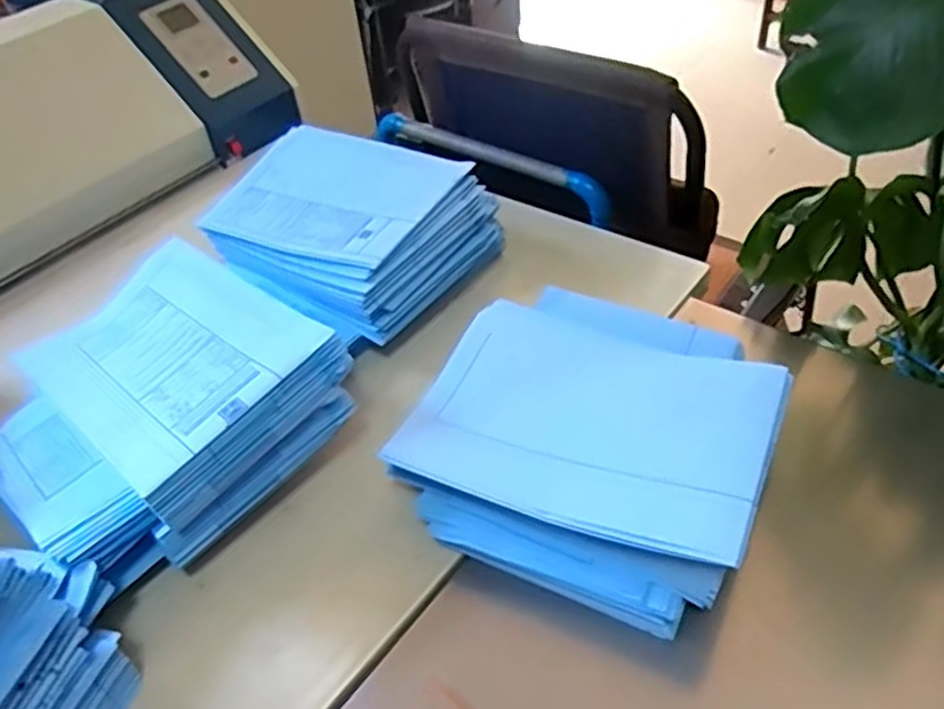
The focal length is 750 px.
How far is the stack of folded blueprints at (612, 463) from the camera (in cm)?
69.8
